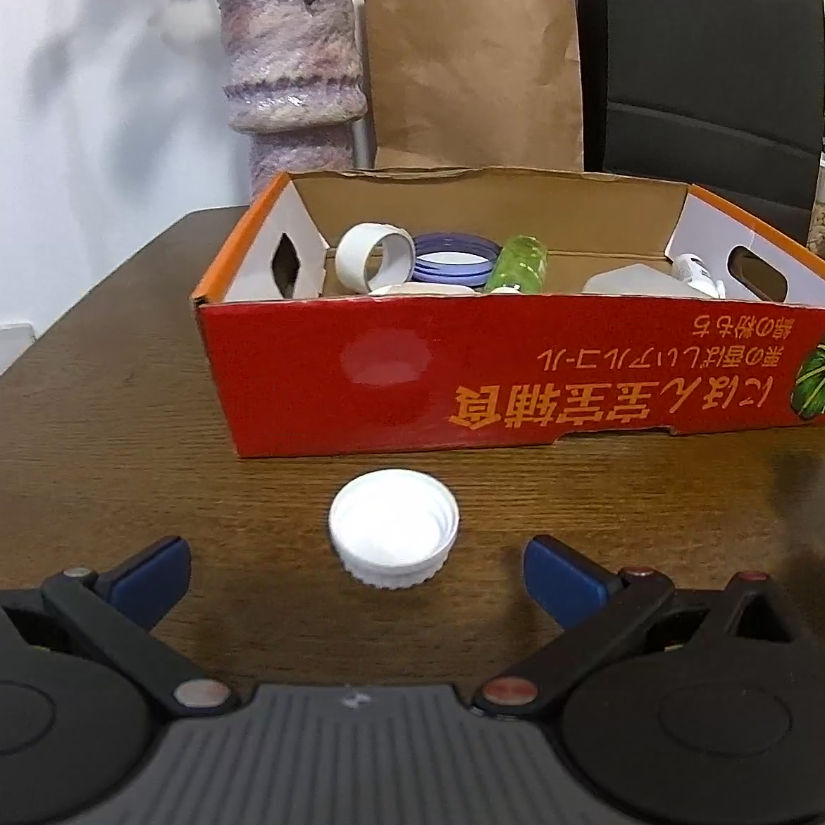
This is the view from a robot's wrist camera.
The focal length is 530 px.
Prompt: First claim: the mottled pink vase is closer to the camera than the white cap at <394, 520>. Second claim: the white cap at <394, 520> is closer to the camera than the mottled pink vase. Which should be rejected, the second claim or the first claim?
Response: the first claim

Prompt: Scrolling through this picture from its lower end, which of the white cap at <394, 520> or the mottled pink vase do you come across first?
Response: the white cap

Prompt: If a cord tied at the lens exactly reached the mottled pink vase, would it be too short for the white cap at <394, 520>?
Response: no

